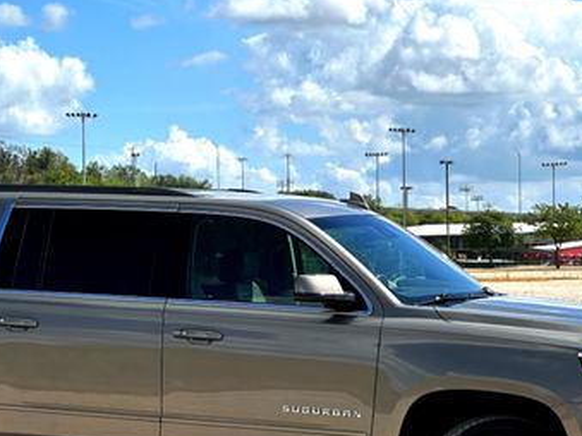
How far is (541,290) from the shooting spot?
56.7 m

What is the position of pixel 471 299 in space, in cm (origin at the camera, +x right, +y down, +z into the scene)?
(100, 45, 904)

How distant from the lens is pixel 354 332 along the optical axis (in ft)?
28.2

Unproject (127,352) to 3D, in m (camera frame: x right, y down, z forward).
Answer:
(-0.91, 0.75, 8.98)

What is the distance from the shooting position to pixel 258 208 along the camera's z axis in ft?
29.7

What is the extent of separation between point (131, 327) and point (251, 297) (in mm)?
698

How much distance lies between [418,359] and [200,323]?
1.24 meters

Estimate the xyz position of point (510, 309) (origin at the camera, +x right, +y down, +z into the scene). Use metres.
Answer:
(1.18, 0.49, 8.70)

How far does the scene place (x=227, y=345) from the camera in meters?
8.78

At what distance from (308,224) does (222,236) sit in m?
0.51

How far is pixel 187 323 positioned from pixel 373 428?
3.89ft

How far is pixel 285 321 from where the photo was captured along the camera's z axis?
8721mm

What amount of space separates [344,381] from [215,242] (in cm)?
115

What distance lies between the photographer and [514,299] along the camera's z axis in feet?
30.4

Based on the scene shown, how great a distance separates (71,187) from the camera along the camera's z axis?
9.48 m

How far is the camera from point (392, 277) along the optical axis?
8941 mm

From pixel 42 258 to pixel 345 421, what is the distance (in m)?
2.11

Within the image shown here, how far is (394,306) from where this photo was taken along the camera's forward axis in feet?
28.2
